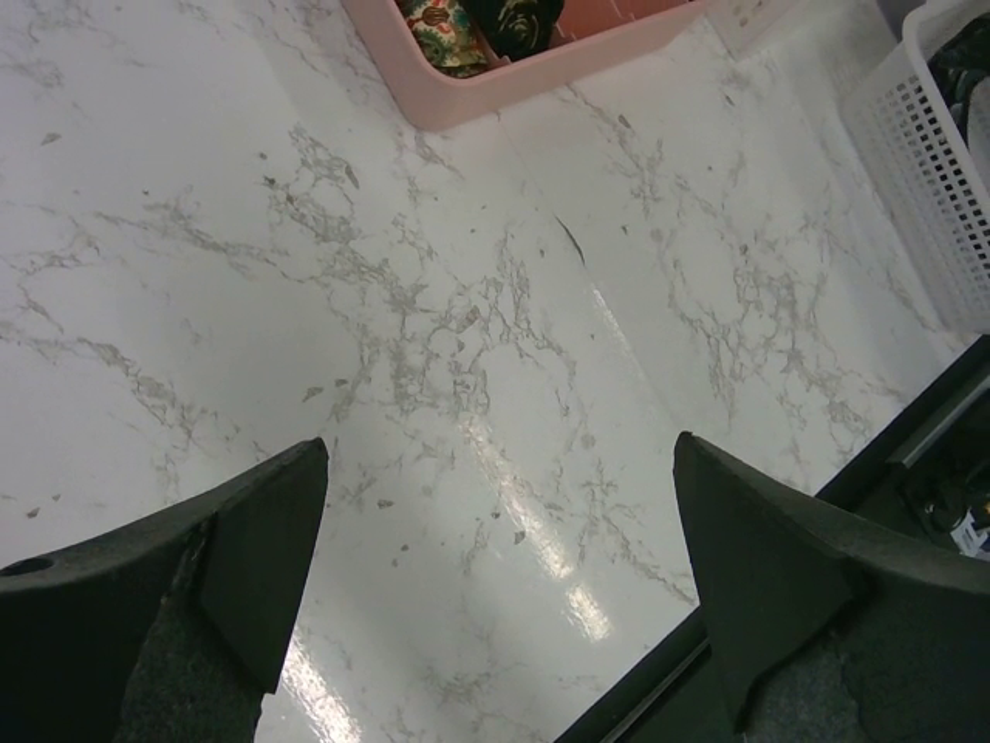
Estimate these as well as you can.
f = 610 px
The lateral correction needed for the fabric near column 441, row 27 is to the left.
To line up with the pink compartment tray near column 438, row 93, the gripper must shift left.
